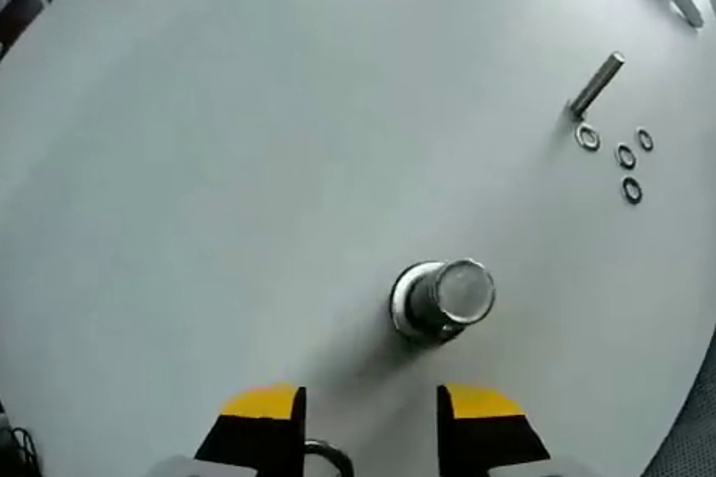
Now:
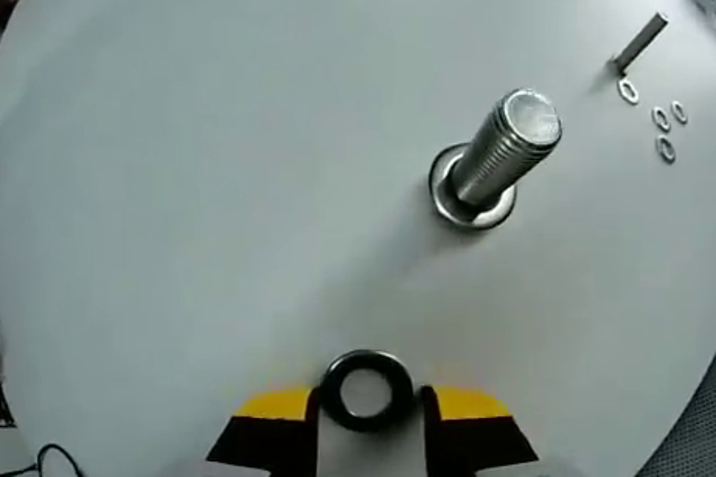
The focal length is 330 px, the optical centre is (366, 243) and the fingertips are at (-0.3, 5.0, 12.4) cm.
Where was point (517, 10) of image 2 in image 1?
[465, 71]
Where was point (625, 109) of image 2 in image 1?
[586, 157]
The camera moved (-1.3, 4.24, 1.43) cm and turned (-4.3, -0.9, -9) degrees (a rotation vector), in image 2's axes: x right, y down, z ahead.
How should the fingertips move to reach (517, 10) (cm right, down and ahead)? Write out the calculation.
Match in image 1: (465, 71)
Lens distortion: too large to triangulate
Estimated depth ≈ 16.0 cm
Right of the camera ≈ 10.0 cm
Down from the camera ≈ -15.4 cm
From the fingertips = (right, down, depth) - fingertips = (10.0, -15.4, 16.0) - (-0.3, 5.0, 12.4) = (10.3, -20.4, 3.6) cm
Would closing now pinch that exact spot? no
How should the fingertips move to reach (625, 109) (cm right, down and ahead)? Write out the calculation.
Match in image 1: (586, 157)
Lens distortion: too large to triangulate
Estimated depth ≈ 14.8 cm
Right of the camera ≈ 16.5 cm
Down from the camera ≈ -8.5 cm
From the fingertips = (right, down, depth) - fingertips = (16.5, -8.5, 14.8) - (-0.3, 5.0, 12.4) = (16.8, -13.5, 2.4) cm
Would closing now pinch that exact spot? no
